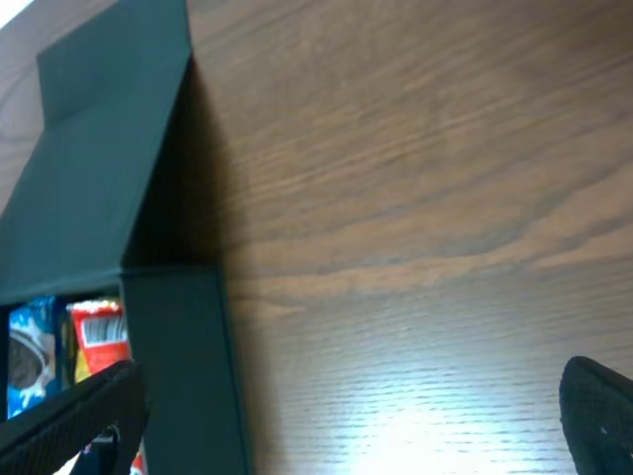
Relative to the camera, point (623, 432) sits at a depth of 6.5 cm.
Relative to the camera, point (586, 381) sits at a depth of 7.8 cm.
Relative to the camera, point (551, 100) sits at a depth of 20.6 cm.
